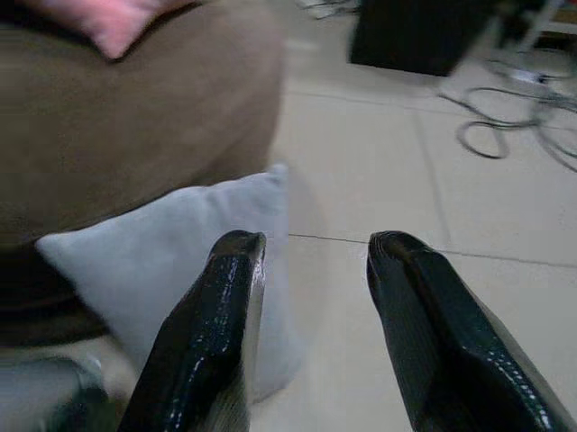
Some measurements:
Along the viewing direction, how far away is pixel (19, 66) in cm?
45.0
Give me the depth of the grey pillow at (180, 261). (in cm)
39.1
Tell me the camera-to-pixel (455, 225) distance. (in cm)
87.6
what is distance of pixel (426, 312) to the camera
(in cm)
6.4
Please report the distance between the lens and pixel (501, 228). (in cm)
88.3
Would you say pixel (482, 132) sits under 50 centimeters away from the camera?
No.
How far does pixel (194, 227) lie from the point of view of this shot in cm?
39.8
